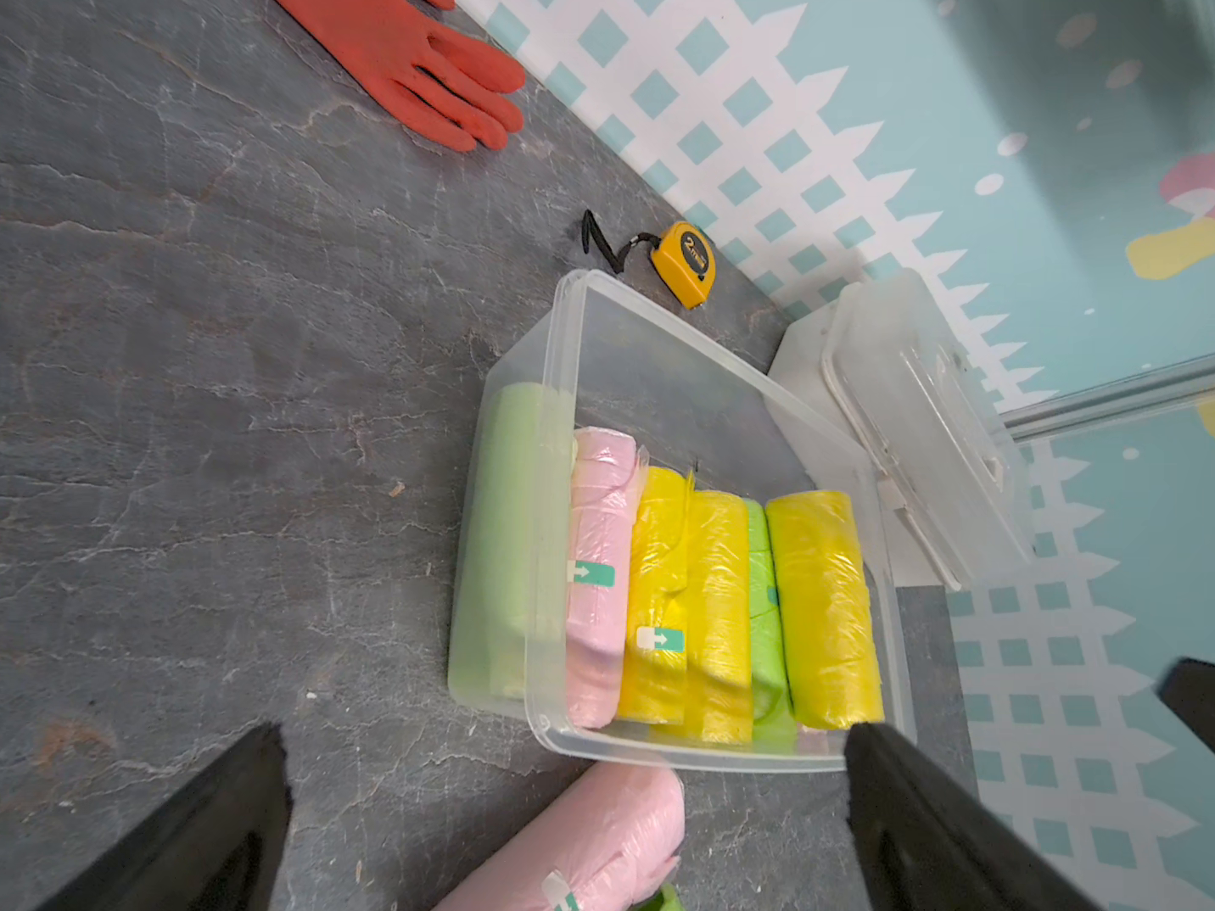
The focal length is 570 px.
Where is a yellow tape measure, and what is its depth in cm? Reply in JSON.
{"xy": [685, 263], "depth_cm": 46.2}
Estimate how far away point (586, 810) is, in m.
0.258
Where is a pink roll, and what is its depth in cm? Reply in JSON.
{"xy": [589, 861], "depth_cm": 23.9}
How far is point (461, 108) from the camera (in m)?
0.354
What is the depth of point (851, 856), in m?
0.433
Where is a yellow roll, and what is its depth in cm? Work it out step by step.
Pixel: (832, 662)
Edge pixels: (780, 616), (868, 604)
Size in pixels = sqrt((868 - 780)^2 + (616 - 604)^2) = 89 px
Actual size ≈ 5.2 cm
Depth = focal length * actual size / size in pixels = 570 * 5.2 / 89 = 33.3 cm
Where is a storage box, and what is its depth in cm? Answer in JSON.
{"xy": [555, 387], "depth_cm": 23.5}
